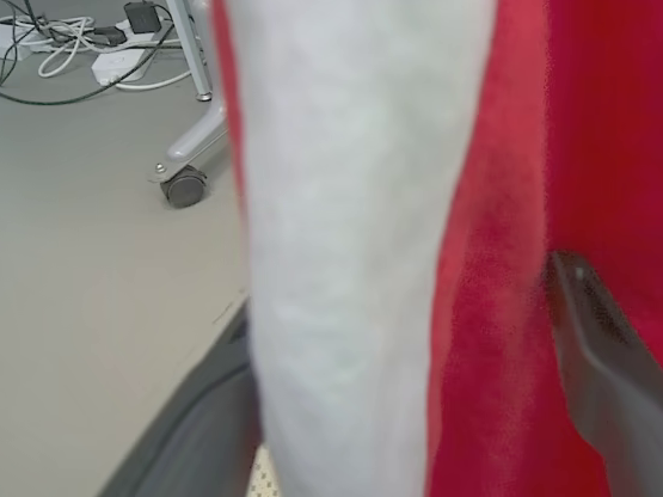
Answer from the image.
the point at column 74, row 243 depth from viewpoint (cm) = 90.8
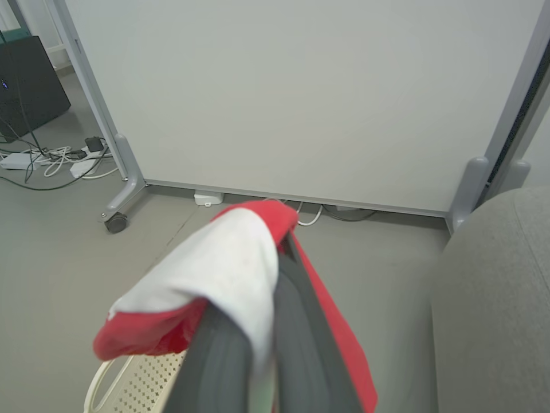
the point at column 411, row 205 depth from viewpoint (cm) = 73.1
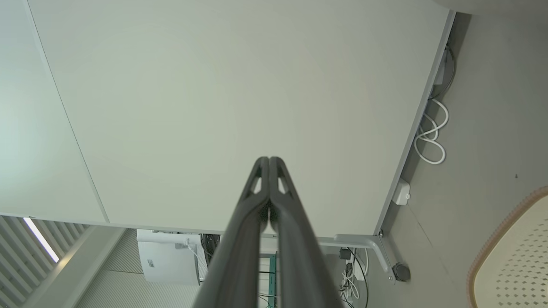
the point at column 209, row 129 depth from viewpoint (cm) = 75.8
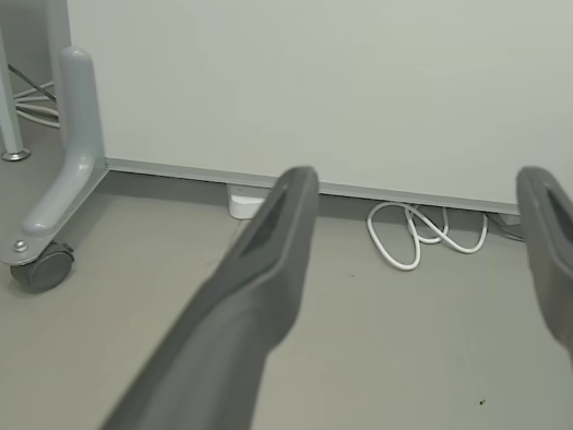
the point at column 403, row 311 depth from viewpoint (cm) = 73.9
